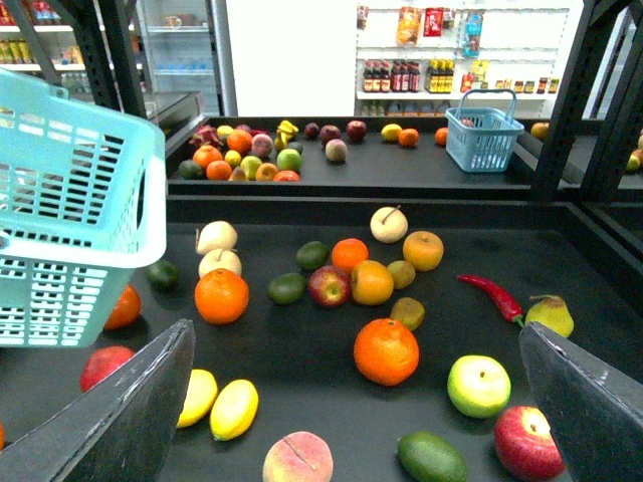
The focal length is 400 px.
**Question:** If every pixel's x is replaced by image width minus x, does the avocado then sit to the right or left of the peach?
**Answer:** Left

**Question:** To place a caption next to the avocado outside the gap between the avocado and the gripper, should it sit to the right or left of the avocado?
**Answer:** Right

